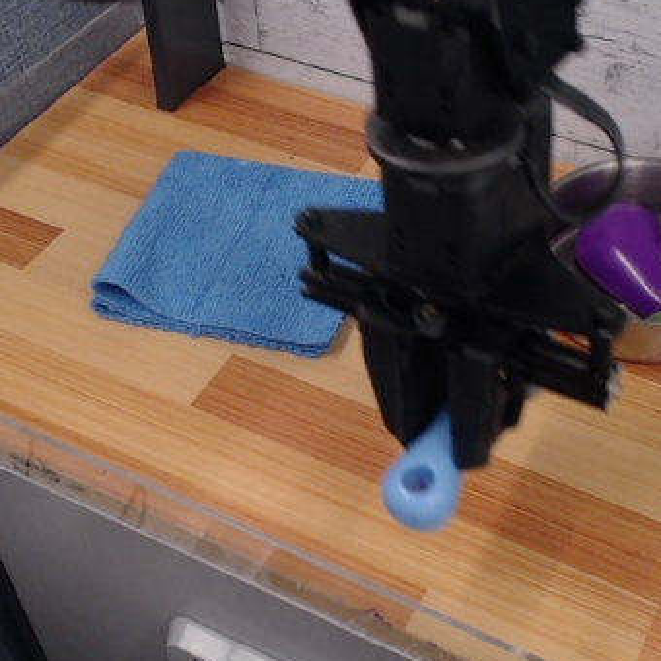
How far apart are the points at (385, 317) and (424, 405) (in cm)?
4.3
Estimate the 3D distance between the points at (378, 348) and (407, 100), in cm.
8.4
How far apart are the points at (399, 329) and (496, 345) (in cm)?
3.2
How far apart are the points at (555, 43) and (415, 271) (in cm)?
7.1
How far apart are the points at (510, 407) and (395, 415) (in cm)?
3.5
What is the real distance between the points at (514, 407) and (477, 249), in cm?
7.0
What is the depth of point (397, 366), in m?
0.345
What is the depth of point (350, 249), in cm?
33.6
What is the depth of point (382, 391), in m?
0.355
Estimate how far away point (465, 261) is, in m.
0.308
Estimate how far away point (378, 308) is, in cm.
33.8
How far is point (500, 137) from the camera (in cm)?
29.1
